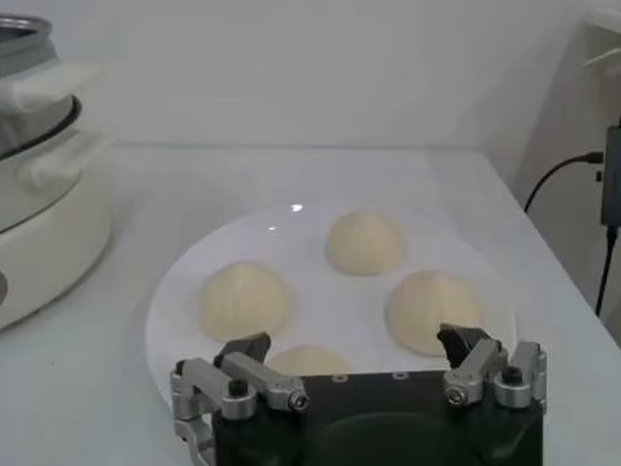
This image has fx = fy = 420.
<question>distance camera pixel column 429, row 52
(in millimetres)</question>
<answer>About 614 mm.</answer>
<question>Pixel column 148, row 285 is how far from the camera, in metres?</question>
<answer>About 0.435 m.</answer>
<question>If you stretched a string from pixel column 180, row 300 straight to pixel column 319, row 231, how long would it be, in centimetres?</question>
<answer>About 18.0 cm.</answer>
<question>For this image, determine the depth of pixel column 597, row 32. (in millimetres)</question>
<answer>About 561 mm.</answer>
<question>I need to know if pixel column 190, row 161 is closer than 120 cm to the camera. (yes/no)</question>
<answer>Yes.</answer>
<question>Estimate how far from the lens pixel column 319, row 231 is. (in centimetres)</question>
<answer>About 49.5 cm.</answer>
